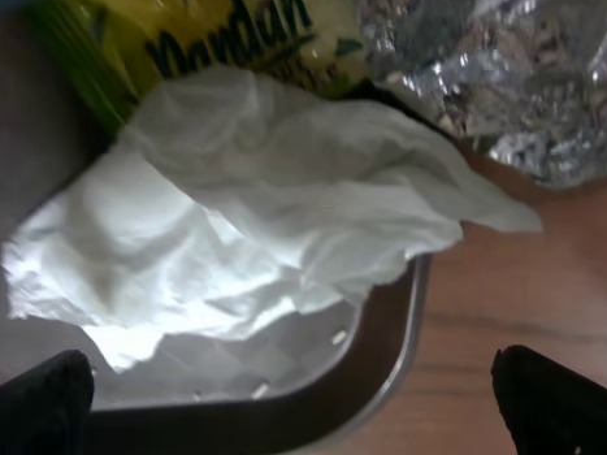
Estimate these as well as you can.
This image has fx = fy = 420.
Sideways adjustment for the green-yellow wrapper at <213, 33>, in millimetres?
left 17 mm
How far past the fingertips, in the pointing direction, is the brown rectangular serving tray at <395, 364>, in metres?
0.036 m
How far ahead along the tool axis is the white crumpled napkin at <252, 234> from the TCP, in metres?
0.017 m
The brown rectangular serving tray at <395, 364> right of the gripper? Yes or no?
yes
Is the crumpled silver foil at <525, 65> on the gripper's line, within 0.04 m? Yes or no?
no
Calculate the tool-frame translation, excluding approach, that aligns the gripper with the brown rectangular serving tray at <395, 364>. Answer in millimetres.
right 35 mm, then down 33 mm
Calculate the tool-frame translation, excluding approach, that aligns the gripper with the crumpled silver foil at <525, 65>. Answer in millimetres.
right 51 mm, then up 63 mm
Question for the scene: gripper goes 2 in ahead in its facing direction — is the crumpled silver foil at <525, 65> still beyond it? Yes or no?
no
